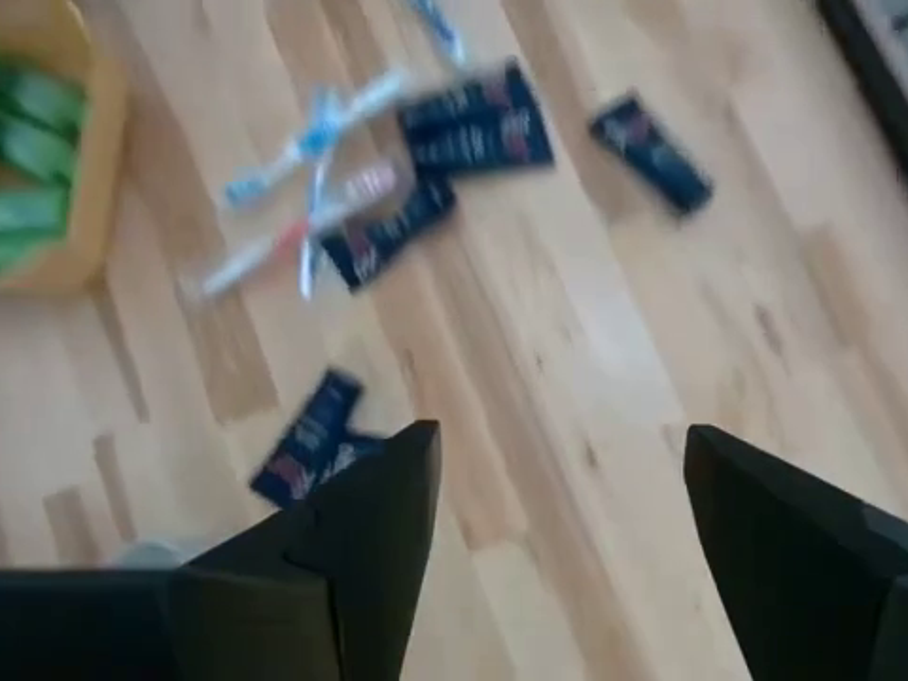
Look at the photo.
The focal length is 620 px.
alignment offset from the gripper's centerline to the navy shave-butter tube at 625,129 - 76 mm to the right and 44 mm up
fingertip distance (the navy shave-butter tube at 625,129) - 393 mm
